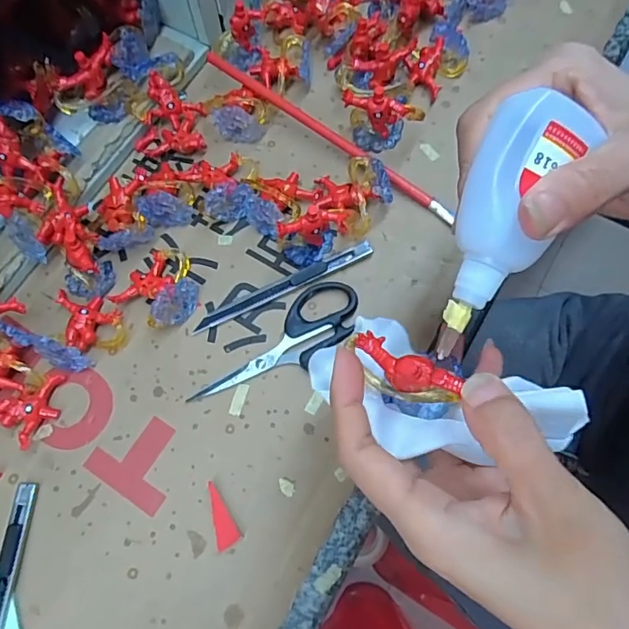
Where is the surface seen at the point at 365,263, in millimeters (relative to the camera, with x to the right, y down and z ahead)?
(35, -36, 353)

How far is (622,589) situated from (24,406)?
0.324 meters

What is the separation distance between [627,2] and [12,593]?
634 mm

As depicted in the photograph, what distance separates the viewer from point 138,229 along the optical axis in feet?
1.138

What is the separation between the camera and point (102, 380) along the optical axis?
13.22 inches

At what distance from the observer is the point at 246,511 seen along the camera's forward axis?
30.2 cm

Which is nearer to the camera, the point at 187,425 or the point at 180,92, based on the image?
the point at 187,425

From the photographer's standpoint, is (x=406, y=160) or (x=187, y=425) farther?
(x=406, y=160)

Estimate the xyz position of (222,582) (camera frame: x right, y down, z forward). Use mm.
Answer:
(-53, 155, 289)

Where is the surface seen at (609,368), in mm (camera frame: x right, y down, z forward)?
(237, 43, 412)

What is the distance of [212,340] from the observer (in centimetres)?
34.2

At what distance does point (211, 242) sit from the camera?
0.370 meters

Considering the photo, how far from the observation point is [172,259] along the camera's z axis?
364 mm

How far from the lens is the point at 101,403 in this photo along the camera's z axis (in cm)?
33.0

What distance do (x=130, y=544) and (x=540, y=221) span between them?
0.281 m

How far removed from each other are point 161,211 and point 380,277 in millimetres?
163

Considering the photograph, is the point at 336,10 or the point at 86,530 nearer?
the point at 86,530

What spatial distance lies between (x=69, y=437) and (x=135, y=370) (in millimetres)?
59

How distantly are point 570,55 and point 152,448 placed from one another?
0.983 ft

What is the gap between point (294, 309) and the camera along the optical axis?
1.116ft

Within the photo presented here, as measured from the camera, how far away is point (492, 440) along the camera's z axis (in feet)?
0.573
